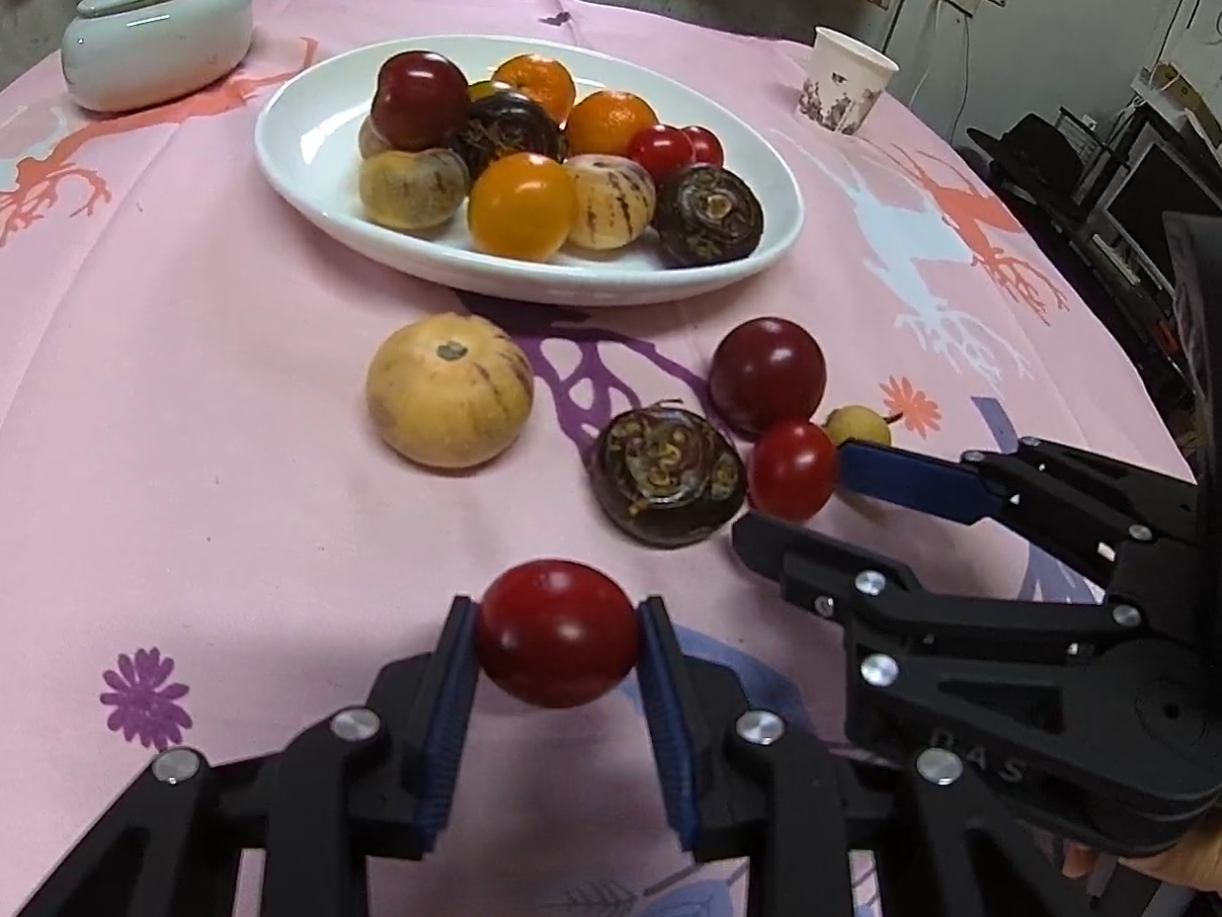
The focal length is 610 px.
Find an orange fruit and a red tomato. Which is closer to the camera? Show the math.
Orange fruit: at (607, 121), depth ≈ 23.5 cm
Red tomato: at (557, 629), depth ≈ 10.4 cm
Compare the depths: 10.4 < 23.5
Answer: red tomato
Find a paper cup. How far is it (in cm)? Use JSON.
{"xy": [849, 76], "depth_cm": 35.4}
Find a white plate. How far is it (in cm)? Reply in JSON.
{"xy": [305, 138], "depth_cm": 23.9}
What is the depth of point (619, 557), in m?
0.168
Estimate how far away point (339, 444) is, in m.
0.170
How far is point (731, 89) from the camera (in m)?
0.405
